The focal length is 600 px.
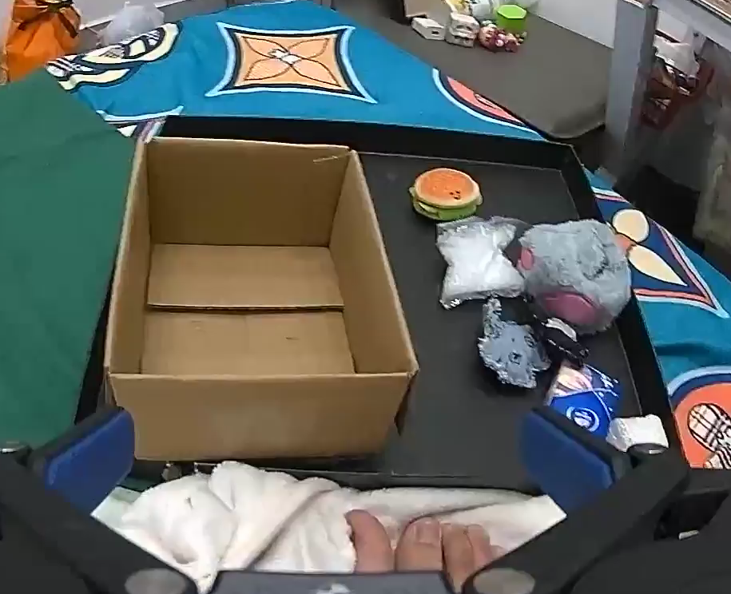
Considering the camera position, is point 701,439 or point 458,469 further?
point 701,439

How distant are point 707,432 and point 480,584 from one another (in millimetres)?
468

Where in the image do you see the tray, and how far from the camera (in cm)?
(648, 372), 43.9 cm

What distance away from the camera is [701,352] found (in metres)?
0.475

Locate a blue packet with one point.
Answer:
(582, 404)

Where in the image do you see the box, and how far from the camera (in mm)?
[252, 287], 436 mm

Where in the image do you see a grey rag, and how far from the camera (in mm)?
(511, 350), 428 mm

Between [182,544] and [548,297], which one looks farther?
[548,297]

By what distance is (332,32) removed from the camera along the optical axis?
2.501 feet

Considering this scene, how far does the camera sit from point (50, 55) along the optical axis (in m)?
1.236

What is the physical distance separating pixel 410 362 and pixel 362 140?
329 millimetres

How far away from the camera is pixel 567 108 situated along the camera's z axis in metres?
0.787

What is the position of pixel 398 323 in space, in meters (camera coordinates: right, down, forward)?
(0.018, 0.014, 0.321)

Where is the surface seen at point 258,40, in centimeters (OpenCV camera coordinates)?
(-13.8, -33.7, 72.4)

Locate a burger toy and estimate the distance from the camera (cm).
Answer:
(445,193), 51.2 cm

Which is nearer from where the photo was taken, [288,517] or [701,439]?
[288,517]

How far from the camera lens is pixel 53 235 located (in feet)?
1.517

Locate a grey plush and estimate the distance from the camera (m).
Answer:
(574,270), 0.433 m

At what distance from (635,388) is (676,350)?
0.067 m

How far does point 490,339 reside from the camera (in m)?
0.433

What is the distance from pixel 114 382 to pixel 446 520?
8.51 inches

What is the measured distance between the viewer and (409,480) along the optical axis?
1.117 ft

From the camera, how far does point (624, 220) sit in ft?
1.894
